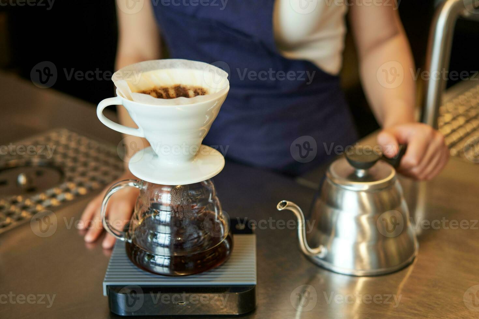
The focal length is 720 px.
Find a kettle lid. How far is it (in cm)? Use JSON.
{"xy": [361, 171], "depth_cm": 86.9}
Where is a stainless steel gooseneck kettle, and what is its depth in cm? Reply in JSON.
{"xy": [358, 218], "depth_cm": 85.1}
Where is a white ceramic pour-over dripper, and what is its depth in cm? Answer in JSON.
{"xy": [170, 140], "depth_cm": 72.3}
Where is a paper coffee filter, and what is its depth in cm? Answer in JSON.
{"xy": [170, 78], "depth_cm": 76.3}
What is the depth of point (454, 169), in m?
1.162
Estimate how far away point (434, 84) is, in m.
1.059
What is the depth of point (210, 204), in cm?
80.6
